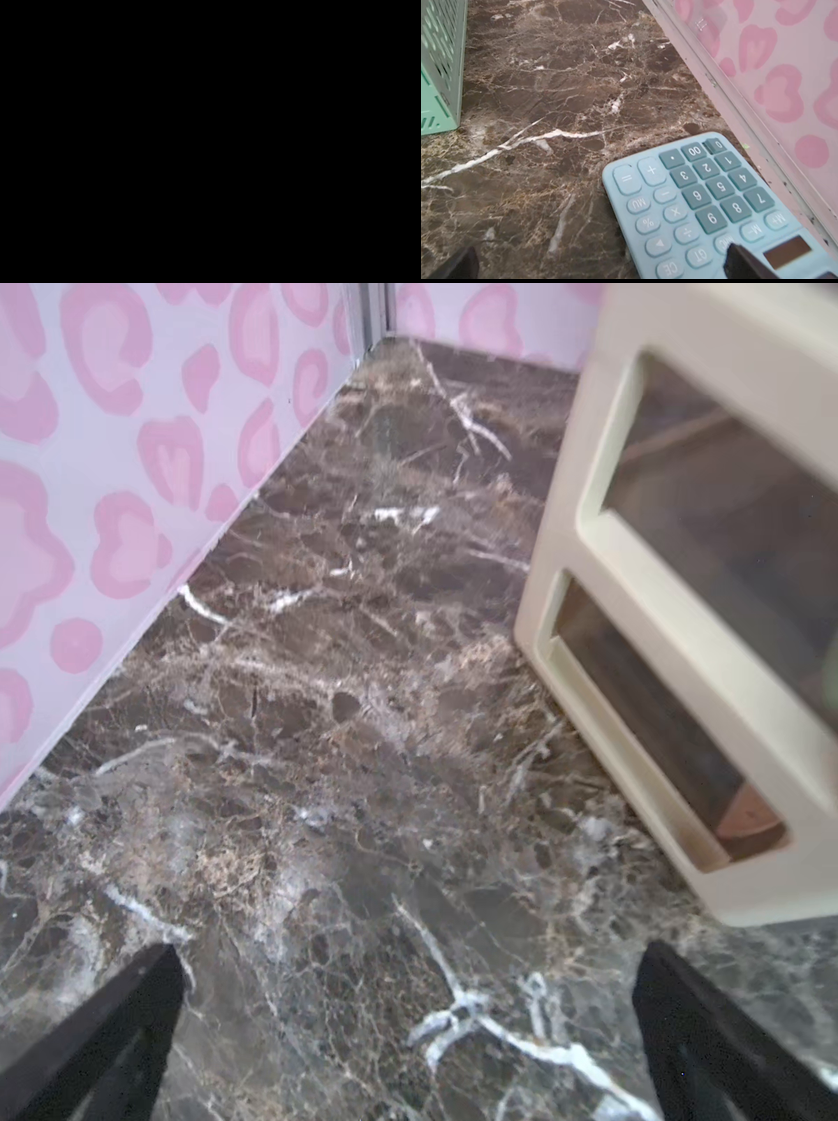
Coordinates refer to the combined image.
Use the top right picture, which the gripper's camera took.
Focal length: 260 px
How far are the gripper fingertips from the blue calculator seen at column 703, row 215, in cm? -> 11.1 centimeters
